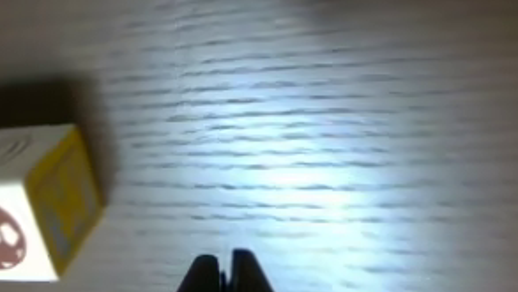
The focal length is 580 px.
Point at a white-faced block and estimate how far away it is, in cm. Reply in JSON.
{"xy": [9, 192], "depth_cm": 13.1}
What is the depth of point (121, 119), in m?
0.151
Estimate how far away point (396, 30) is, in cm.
12.6
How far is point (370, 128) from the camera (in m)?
0.136
